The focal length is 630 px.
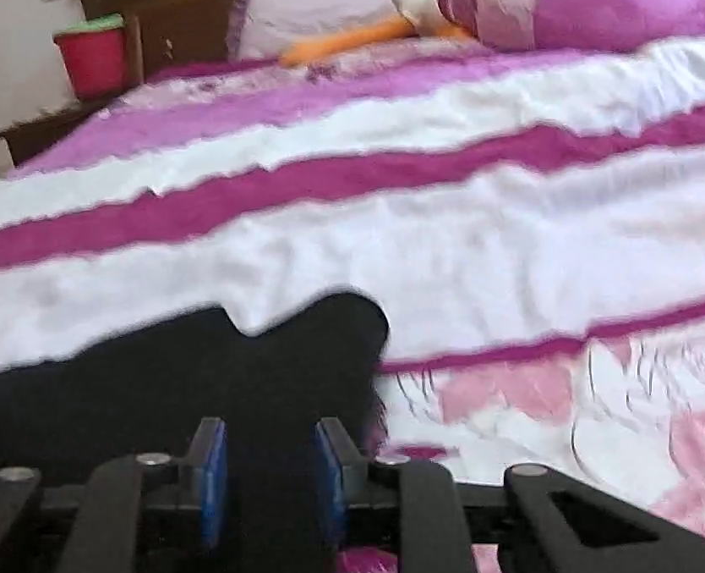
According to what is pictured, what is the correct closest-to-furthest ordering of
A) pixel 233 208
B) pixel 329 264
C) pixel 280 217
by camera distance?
pixel 329 264
pixel 280 217
pixel 233 208

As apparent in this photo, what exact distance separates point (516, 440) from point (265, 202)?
36.7cm

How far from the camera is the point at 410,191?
47.2 cm

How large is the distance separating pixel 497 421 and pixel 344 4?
1.712m

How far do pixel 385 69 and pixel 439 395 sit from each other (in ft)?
3.319

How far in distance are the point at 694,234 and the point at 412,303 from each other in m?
0.186

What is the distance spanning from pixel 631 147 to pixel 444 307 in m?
0.281

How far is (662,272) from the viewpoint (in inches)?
12.96

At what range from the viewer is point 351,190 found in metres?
0.532

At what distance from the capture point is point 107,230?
0.592m

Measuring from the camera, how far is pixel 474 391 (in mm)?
279

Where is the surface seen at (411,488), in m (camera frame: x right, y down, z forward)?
(0.009, 0.030, 0.090)

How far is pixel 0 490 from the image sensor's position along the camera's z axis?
0.076 metres

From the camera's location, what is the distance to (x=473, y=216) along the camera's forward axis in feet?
1.369

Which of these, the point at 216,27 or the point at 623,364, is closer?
the point at 623,364

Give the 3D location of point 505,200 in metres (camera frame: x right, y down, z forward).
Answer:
(0.107, -0.059, 0.424)

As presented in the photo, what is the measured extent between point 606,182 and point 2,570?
0.426m

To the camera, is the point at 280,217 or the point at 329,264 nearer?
the point at 329,264

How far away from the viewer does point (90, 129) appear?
1.331 metres

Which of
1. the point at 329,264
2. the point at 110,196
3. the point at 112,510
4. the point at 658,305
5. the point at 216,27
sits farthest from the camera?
the point at 216,27

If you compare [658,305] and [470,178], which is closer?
[658,305]

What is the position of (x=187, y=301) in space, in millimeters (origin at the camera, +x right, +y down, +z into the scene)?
(-108, 10, 402)

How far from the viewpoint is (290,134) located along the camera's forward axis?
761mm
